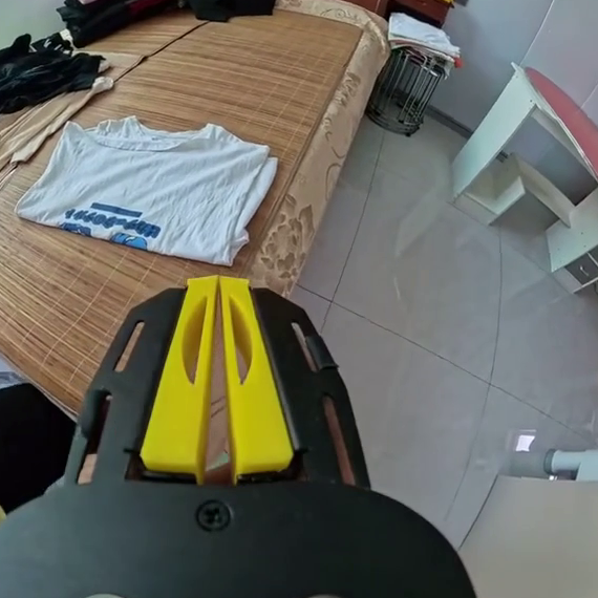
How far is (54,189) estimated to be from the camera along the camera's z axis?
2.254 ft

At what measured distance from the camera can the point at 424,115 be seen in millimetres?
2391

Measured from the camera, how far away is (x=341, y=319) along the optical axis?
1.51 meters

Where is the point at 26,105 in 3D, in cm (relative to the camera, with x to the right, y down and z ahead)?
(-108.4, -85.0, 69.3)

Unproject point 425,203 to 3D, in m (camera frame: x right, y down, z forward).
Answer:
(0.911, -0.649, 1.948)

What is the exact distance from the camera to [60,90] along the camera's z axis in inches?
30.12

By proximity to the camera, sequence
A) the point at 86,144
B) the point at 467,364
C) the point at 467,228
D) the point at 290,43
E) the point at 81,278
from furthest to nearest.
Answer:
the point at 467,228
the point at 467,364
the point at 290,43
the point at 86,144
the point at 81,278

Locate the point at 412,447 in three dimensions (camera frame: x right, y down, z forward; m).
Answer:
(0.608, 0.729, 1.355)

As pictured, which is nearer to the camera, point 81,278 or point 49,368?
point 49,368

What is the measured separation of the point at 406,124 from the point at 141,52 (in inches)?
78.37

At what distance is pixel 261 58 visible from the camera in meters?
1.15

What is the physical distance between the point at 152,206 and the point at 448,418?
1.69 m

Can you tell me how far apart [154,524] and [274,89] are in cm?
134.8

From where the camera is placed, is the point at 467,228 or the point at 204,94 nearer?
the point at 204,94

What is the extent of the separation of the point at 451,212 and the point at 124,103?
6.927 ft

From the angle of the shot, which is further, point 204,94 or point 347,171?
point 347,171

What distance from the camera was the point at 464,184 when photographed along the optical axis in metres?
1.94

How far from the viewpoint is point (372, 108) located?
6.847ft

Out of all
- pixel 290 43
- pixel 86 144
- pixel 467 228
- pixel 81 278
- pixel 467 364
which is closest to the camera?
pixel 81 278

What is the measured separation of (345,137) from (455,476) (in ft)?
5.71

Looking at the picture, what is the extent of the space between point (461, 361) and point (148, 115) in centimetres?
195.1

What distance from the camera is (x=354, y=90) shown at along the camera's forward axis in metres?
1.20

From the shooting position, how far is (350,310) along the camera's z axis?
154.0 centimetres
